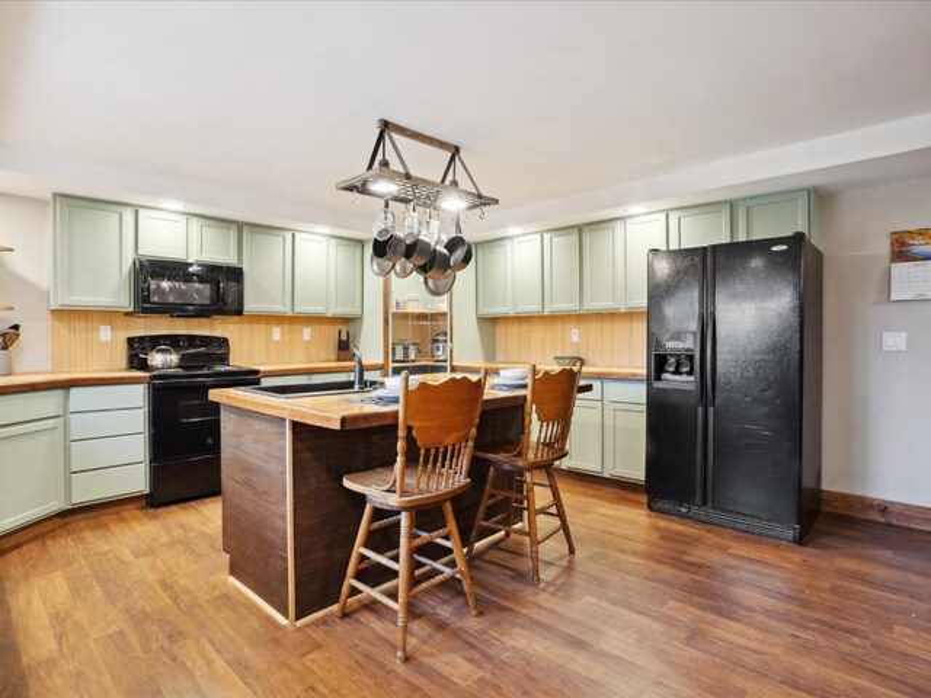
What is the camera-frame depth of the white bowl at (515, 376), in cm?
277.7
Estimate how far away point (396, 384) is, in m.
2.307
